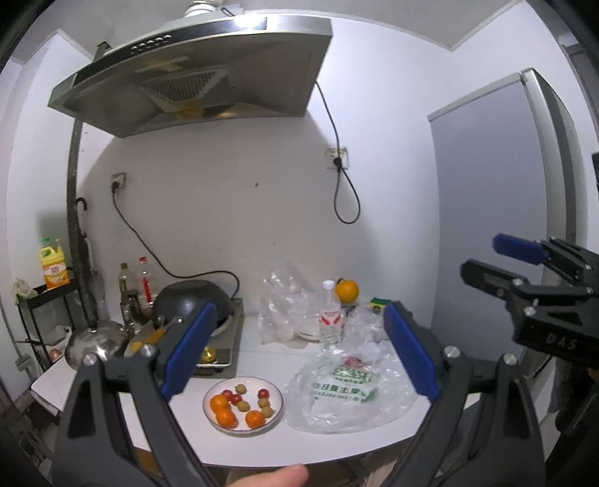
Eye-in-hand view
Prompt: What's the z-distance of the spot at pixel 160,272 from the camera? Reply in plain English.
Response: 87.4 cm.

Prompt: What's the camera depth reading for the spot at pixel 294,245? Reply in plain English.
Response: I'd say 92.7 cm.

Prompt: Is distance camera to the spot at pixel 384,166 smaller than 60 cm? Answer yes or no.
Response: No.

Prompt: Need depth of the spot at pixel 332,275 from the camera. Reply in plain English.
Response: 95.8 cm.

Prompt: what depth is the spot at pixel 204,244 at
Reply in plain English.
Response: Looks like 88.8 cm.

